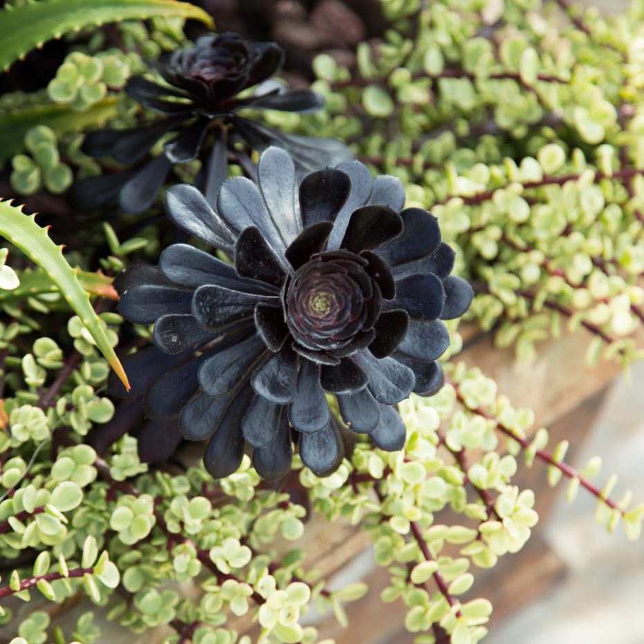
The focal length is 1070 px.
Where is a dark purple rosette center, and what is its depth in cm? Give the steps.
Pixel: (330, 302)
Opposite edges: (305, 347), (357, 255)
Span in pixels = √((357 - 305)² + (347 - 255)²) = 106 px
Physical span ≈ 4.8 cm
Distance from the camera = focal length × physical span / span in pixels = 1070 × 4.8 / 106 = 48.5 cm
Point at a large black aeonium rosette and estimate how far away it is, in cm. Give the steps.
Pixel: (296, 314)
Opposite edges: (147, 405), (437, 228)
Span in pixels = √((437 - 147)² + (405 - 228)²) = 340 px
Physical span ≈ 15.6 cm
Distance from the camera = focal length × physical span / span in pixels = 1070 × 15.6 / 340 = 49.1 cm
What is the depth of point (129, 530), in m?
0.534
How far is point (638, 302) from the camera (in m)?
0.663
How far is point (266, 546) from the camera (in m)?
0.604
